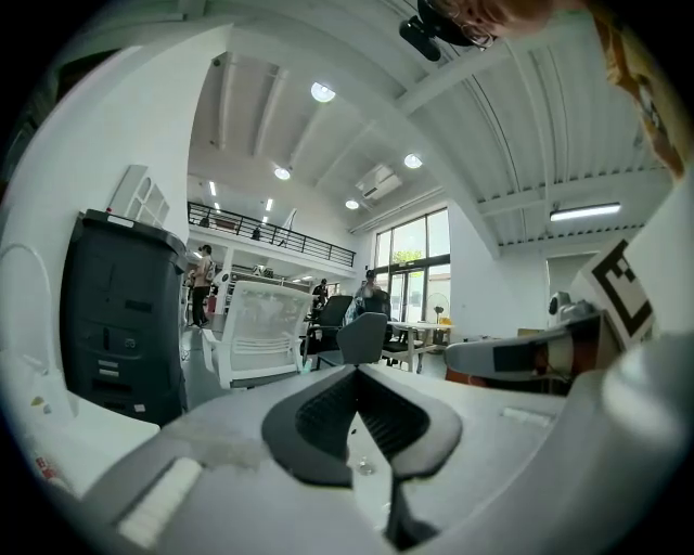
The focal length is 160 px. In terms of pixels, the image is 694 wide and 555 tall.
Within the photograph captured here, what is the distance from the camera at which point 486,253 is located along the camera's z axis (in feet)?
10.602

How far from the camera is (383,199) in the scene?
222.15 inches

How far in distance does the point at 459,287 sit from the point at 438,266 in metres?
1.017

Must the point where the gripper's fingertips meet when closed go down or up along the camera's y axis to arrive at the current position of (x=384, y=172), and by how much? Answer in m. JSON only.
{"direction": "up", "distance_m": 3.258}

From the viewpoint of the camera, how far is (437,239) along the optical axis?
4568 mm

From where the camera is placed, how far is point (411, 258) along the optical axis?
5.237m

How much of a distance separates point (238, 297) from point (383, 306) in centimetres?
181.7

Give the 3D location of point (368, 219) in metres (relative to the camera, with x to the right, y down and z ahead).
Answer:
(0.701, -2.395, 6.183)

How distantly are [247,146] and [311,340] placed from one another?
620.2 centimetres

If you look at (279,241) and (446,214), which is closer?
(446,214)

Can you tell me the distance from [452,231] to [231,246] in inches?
260.18

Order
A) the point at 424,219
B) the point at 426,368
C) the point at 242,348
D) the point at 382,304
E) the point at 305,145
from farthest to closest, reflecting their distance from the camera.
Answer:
the point at 424,219 → the point at 305,145 → the point at 426,368 → the point at 382,304 → the point at 242,348

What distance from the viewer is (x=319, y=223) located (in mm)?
6175

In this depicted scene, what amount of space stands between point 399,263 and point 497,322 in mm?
3468

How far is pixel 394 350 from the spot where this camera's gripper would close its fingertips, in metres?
1.722

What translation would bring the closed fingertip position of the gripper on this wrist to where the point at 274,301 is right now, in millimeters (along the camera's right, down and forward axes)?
(-383, 55, 655)

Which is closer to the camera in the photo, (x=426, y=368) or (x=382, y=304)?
(x=382, y=304)

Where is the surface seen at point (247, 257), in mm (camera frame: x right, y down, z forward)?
(-3479, -772, 4984)

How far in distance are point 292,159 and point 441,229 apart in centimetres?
525.8

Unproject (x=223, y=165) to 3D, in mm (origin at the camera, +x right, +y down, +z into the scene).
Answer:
(-4119, -3754, 3865)

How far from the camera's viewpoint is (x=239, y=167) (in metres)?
4.146

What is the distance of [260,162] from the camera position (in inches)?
173.85

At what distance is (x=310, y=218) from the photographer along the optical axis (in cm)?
596.6

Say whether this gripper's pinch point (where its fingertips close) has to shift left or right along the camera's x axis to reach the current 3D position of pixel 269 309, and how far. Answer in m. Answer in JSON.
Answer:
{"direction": "left", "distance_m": 0.411}

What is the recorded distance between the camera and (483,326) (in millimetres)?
3055

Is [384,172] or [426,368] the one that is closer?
[426,368]

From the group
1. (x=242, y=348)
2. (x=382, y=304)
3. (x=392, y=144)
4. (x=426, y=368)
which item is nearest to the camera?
(x=242, y=348)
